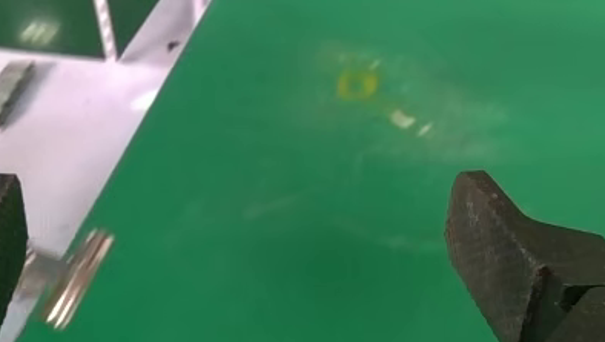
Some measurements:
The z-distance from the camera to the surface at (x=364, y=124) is 21.1 inches.
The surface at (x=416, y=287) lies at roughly 16.8 inches from the camera.
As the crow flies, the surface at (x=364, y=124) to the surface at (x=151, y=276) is 8.4 inches.
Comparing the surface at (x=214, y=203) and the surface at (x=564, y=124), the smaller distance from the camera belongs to the surface at (x=214, y=203).
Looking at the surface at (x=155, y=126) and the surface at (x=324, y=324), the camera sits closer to the surface at (x=324, y=324).
